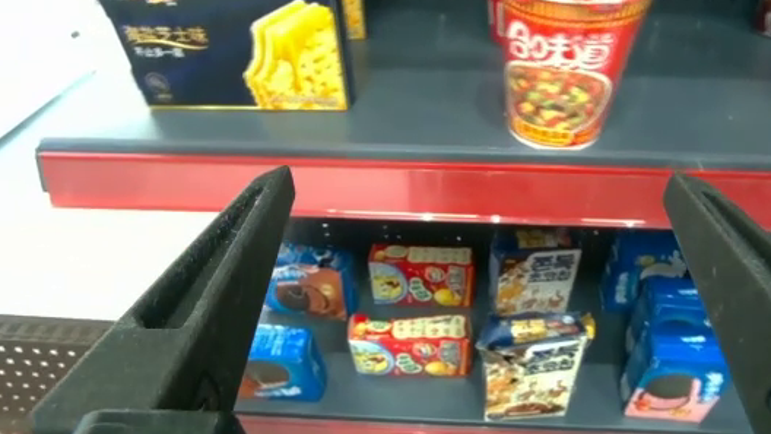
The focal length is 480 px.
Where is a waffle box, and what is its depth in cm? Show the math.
Location: (228, 18)
Edges: (116, 32), (345, 32)
Span in pixels = 345 - 116 = 229 px
Real span ≈ 14.9 cm
Depth = focal length * real span / span in pixels = 480 * 14.9 / 229 = 31.2 cm
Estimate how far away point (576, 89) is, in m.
0.272
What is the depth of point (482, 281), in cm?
67.2
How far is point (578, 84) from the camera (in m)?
0.269
